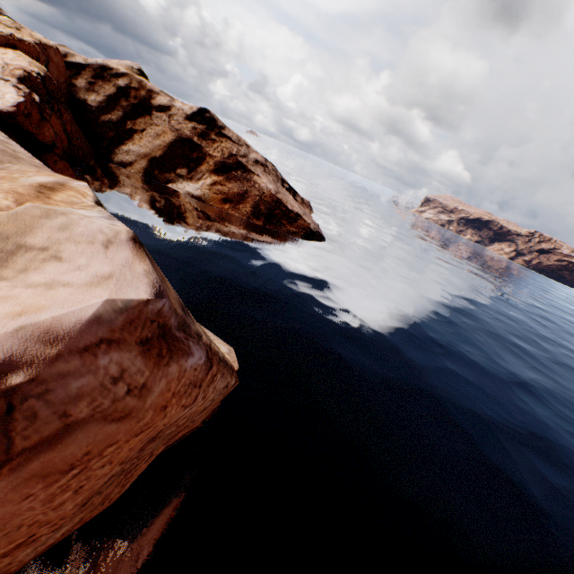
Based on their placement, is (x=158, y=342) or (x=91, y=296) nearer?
(x=91, y=296)

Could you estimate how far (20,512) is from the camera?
12.5 feet

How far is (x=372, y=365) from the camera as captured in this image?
1880 cm

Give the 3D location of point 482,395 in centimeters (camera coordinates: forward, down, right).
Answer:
(2073, 781, 1416)

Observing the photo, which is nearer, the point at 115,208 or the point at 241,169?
the point at 115,208

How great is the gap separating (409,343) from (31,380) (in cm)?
2405

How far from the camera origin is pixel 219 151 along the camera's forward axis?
3550 cm

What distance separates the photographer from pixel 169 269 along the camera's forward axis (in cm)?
1955

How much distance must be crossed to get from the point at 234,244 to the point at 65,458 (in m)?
24.5

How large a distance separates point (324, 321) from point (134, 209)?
64.0ft

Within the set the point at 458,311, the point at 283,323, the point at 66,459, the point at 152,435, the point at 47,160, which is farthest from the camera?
the point at 458,311

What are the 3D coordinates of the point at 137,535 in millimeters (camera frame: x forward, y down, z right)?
(7762, 6731, -4039)

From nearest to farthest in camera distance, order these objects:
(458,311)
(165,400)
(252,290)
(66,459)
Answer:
(66,459) < (165,400) < (252,290) < (458,311)

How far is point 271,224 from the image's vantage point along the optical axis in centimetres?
3609

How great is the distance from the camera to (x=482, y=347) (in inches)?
1124

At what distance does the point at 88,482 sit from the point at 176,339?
2440mm

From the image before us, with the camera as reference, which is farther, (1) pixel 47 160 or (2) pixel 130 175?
(2) pixel 130 175

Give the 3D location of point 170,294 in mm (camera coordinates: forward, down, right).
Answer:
(5250, 139, -2125)

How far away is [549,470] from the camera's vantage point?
646 inches

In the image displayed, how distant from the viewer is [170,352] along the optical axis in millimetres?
4805

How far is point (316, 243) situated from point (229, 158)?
49.7 feet

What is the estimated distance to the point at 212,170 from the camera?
3516 cm

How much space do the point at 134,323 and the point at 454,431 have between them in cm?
1841
